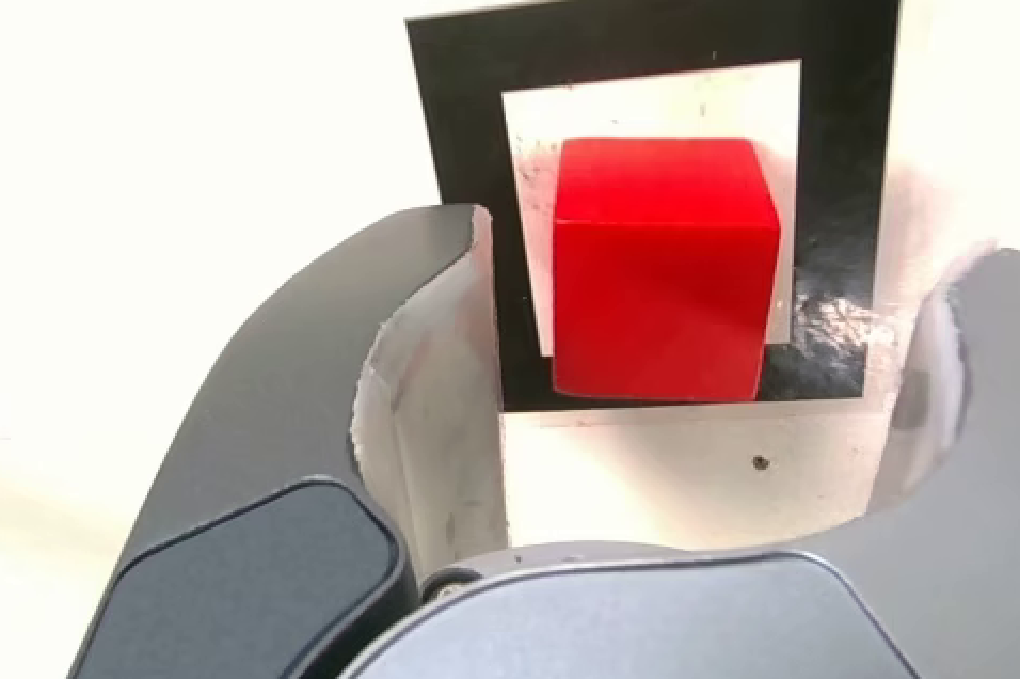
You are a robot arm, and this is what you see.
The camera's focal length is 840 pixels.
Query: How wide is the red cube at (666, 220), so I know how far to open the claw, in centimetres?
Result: 3.9
